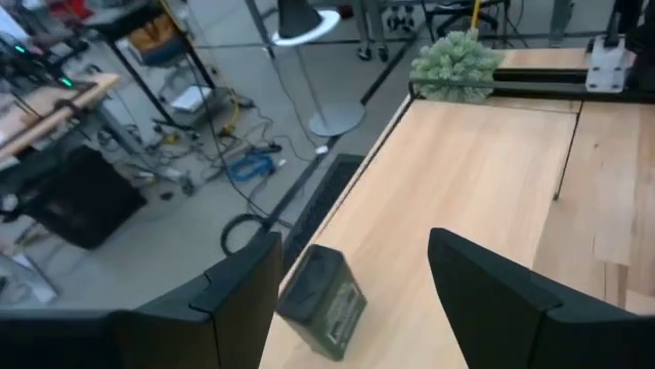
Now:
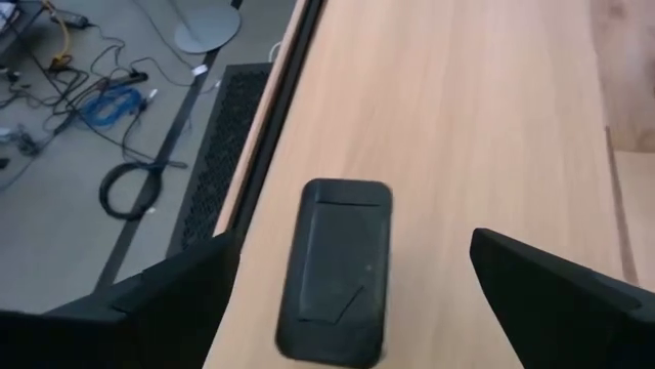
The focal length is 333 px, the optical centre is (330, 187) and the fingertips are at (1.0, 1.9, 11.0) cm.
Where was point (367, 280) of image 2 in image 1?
[316, 289]
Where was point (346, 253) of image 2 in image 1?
[312, 278]
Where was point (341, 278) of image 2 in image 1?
[307, 287]
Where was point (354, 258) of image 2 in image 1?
[315, 280]
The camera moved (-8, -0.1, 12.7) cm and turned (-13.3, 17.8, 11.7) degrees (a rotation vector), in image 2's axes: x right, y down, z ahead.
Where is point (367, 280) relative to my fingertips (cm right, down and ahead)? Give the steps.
In image 1: (316, 289)
Lens distortion: small
Corrected for the turn = (316, 289) rotated by (13.3, -17.8, -11.7) degrees = (225, 223)
Shift in x = 225 - 367 = -142 px
Pixels from centre = 225 - 330 = -105 px
Depth = (focal length · move right - pixels from centre · move ahead) / shift = (333 · (-8) - (-105) · 12.7) / (-142) = (-2664 - (-1333.5)) / (-142) = -1330.5 / (-142) = 9.4 cm
Right of the camera = (x - centre x) · depth / focal length = (367 - 330) · 9.4 / 333 = 1.0 cm
Down from the camera = (y - centre y) · depth / focal length = (280 - 187) · 9.4 / 333 = 2.6 cm
From the fingertips = (right, down, depth) - fingertips = (1.0, 2.6, 9.4) - (1.0, 1.9, 11.0) = (0.0, 0.7, -1.6) cm
Is that point where the fingertips would close? yes
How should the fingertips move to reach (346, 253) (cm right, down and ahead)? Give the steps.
In image 1: (312, 278)
Lens distortion: small
Corrected for the turn = (312, 278) rotated by (13.3, -17.8, -11.7) degrees = (218, 214)
Shift in x = 218 - 346 = -128 px
Pixels from centre = 218 - 330 = -112 px
Depth = (focal length · move right - pixels from centre · move ahead) / shift = (333 · (-8) - (-112) · 12.7) / (-128) = (-2664 - (-1422.4)) / (-128) = -1241.6 / (-128) = 9.7 cm
Right of the camera = (x - centre x) · depth / focal length = (346 - 330) · 9.7 / 333 = 0.5 cm
Down from the camera = (y - centre y) · depth / focal length = (253 - 187) · 9.7 / 333 = 1.9 cm
From the fingertips = (right, down, depth) - fingertips = (0.5, 1.9, 9.7) - (1.0, 1.9, 11.0) = (-0.5, 0.0, -1.3) cm
Is that point where the fingertips would close? yes
